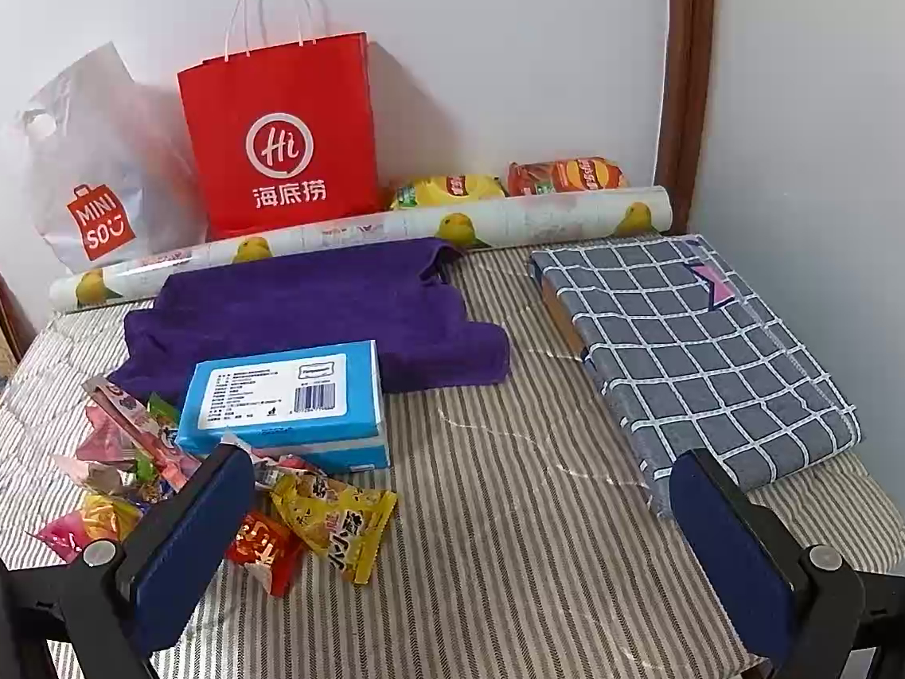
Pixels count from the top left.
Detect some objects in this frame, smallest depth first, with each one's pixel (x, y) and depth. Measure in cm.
yellow snack packet: [103, 516]; 23.3 cm
red snack packet: [267, 549]; 27.5 cm
yellow snack packet: [343, 524]; 28.3 cm
red snack packet: [106, 443]; 31.0 cm
blue tissue box: [322, 405]; 33.0 cm
gray checkered folded cloth: [680, 351]; 41.5 cm
white plastic bag: [109, 169]; 46.8 cm
purple towel: [395, 295]; 53.4 cm
white patterned roll: [555, 217]; 60.4 cm
yellow chip bag: [428, 191]; 65.0 cm
red snack packet: [590, 173]; 68.6 cm

